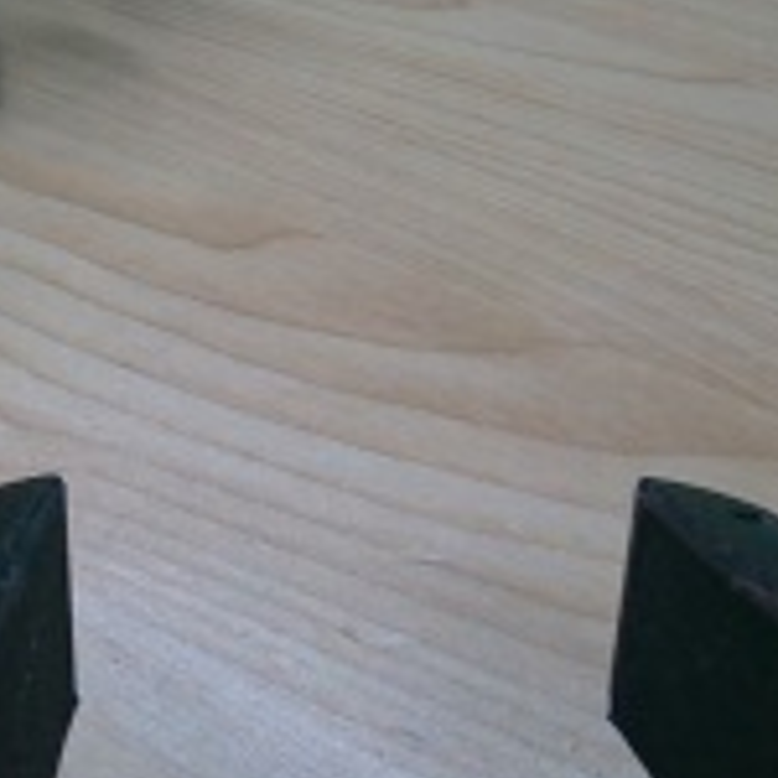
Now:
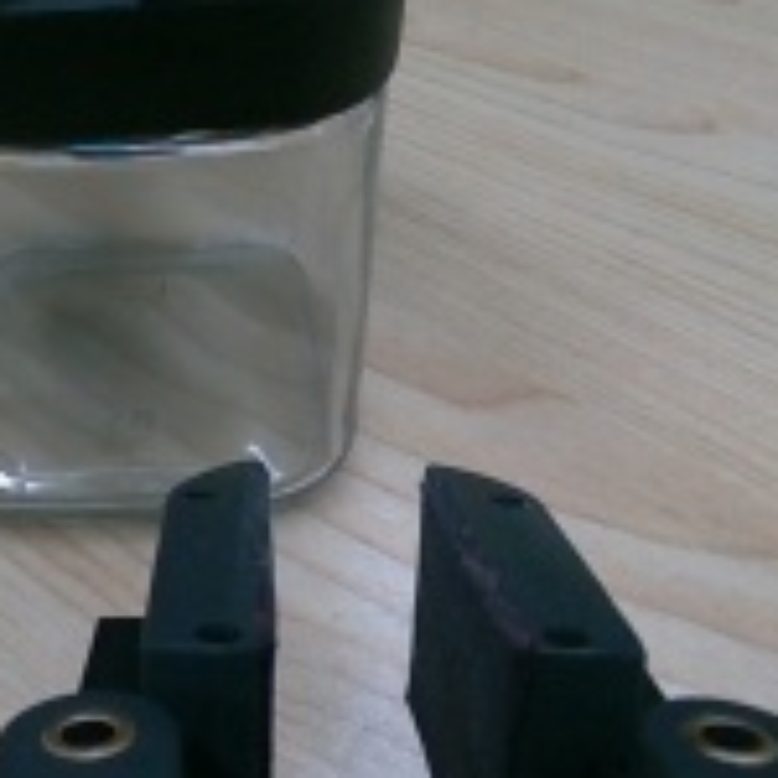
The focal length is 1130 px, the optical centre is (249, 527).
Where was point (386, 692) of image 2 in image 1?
[140, 487]
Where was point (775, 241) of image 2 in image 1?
[514, 94]
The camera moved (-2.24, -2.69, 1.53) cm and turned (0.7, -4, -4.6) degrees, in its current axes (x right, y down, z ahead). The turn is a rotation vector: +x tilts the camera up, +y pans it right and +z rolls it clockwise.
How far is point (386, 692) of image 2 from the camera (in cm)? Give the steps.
Match in image 1: (140, 487)
Lens distortion: small
With the camera's turn undone = (140, 487) rotated by (-0.7, 4, 4.6) degrees = (222, 496)
Parallax in y = 496 − 692 = -196 px
Pixels from centre = 496 − 527 = -31 px
Depth = (focal length × move down − pixels from centre × move ahead) / parallax = (1130 × (-2.69) − (-31) × 1.53) / (-196) = (-3039.7 − (-47.43)) / (-196) = -2992.27 / (-196) = 15.3 cm
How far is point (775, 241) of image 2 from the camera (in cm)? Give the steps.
Match in image 1: (514, 94)
Lens distortion: small
With the camera's turn undone = (514, 94) rotated by (-0.7, 4, 4.6) degrees = (631, 127)
Parallax in x = 631 − 775 = -144 px
Pixels from centre = 631 − 249 = 382 px
Depth = (focal length × move right − pixels from centre × move ahead) / parallax = (1130 × (-2.24) − 382 × 1.53) / (-144) = (-2531.2 − 584.46) / (-144) = -3115.66 / (-144) = 21.6 cm
